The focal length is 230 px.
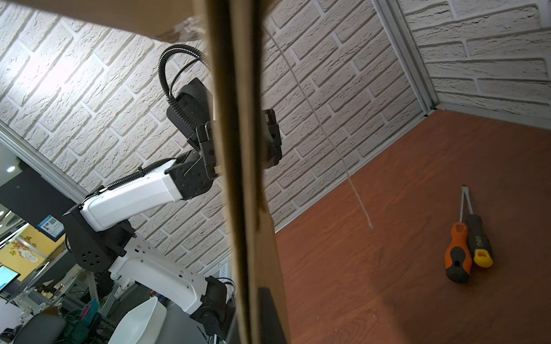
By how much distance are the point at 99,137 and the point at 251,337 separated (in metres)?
0.783

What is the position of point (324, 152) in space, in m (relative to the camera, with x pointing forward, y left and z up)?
(0.750, -0.152, 0.059)

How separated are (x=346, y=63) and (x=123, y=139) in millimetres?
680

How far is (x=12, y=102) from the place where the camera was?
578mm

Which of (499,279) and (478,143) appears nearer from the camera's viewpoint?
(499,279)

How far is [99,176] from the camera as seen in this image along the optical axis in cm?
68.2

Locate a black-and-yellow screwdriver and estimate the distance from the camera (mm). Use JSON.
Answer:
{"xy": [480, 244], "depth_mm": 369}

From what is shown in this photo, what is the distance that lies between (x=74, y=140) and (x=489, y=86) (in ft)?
3.520

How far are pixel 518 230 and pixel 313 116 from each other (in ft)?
1.568

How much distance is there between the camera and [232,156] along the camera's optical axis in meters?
0.063

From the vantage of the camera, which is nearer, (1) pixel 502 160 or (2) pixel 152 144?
(1) pixel 502 160

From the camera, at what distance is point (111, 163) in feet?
2.209

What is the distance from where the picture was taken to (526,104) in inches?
19.74

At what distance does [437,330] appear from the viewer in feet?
1.146

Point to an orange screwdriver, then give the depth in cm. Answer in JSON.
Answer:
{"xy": [457, 254], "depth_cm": 37.5}

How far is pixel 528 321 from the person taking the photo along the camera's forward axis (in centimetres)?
30.5

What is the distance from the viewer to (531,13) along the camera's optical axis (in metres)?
0.401

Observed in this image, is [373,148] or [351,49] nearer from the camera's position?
[351,49]

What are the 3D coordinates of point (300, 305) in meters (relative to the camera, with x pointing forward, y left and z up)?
(0.518, -0.052, -0.276)
